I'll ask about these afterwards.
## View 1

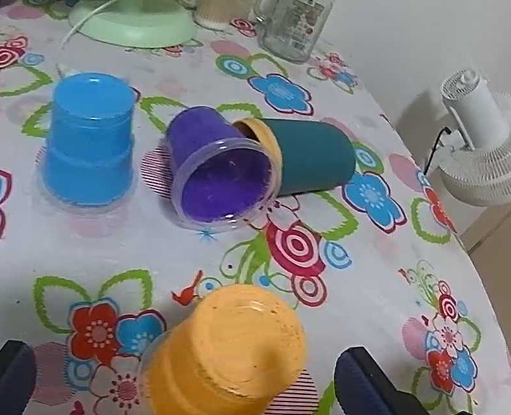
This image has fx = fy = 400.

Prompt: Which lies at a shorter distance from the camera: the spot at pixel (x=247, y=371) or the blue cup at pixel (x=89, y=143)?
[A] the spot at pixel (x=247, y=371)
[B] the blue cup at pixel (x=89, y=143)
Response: A

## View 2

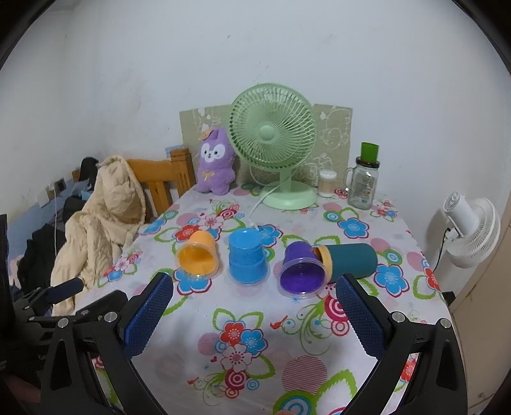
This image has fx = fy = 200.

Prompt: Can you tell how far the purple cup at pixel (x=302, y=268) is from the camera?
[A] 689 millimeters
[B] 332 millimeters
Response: B

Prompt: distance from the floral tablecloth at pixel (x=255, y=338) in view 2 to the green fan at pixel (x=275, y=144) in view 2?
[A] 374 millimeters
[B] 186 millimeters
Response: A

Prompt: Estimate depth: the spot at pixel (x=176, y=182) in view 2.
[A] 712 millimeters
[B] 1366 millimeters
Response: A

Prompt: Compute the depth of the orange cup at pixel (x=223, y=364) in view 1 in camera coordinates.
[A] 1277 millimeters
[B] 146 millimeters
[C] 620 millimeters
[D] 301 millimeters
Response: B

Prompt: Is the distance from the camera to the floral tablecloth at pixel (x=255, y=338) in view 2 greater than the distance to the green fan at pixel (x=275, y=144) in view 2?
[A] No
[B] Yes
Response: A

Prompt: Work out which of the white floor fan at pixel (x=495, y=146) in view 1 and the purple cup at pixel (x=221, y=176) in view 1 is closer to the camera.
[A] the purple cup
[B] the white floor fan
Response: A

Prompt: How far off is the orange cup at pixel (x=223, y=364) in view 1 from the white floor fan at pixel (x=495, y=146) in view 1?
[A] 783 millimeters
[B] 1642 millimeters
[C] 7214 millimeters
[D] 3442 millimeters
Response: A

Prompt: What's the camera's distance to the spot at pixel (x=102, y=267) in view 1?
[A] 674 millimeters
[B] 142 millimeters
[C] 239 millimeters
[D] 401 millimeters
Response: C

